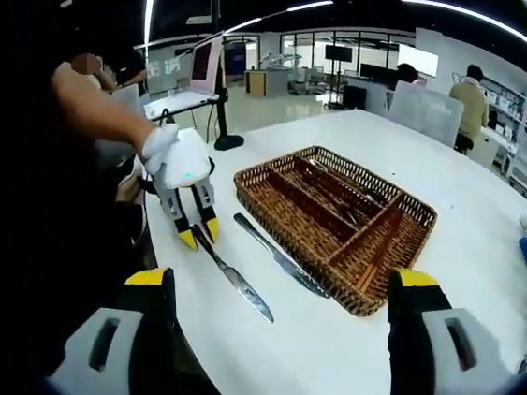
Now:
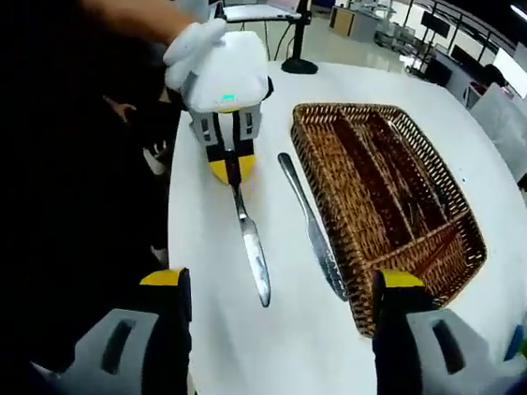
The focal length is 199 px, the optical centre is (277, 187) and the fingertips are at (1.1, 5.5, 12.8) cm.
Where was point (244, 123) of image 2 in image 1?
[202, 194]
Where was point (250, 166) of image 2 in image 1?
[216, 228]
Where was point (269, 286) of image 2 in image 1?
[266, 306]
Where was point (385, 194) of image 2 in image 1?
[323, 212]
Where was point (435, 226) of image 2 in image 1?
[375, 215]
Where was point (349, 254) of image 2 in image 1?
[313, 262]
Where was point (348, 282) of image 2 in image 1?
[322, 281]
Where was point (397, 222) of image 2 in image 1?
[341, 227]
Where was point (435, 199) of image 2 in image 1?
[369, 198]
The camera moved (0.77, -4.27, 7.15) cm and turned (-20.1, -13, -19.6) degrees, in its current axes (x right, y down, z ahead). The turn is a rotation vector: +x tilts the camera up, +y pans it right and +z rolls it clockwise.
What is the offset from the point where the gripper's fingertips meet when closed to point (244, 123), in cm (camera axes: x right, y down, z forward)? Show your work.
Match in image 1: (202, 194)
Lens distortion: too large to triangulate
Estimated depth ~ 20.9 cm
Right of the camera ~ -3.7 cm
Down from the camera ~ -7.1 cm
From the fingertips = (right, down, depth) - fingertips = (-3.7, -7.1, 20.9) - (1.1, 5.5, 12.8) = (-4.8, -12.6, 8.1) cm
If I closed now, would that point be between the fingertips? no
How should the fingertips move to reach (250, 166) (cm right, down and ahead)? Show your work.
Match in image 1: (216, 228)
Lens distortion: small
Corrected for the turn = (216, 228) rotated by (20.1, 13, 19.6) degrees = (264, 144)
Shift in y = 144 - 166 = -22 px
Pixels from centre = 144 - 187 = -43 px
Depth = (focal length * move down - pixels from centre * move ahead) / shift = (199 * (-4.27) - (-43) * 7.15) / (-22) = (-849.73 - (-307.45)) / (-22) = -542.28 / (-22) = 24.6 cm
Right of the camera ~ -3.5 cm
Down from the camera ~ -2.7 cm
From the fingertips = (right, down, depth) - fingertips = (-3.5, -2.7, 24.6) - (1.1, 5.5, 12.8) = (-4.6, -8.2, 11.8) cm
If I closed now, would that point be between the fingertips? no
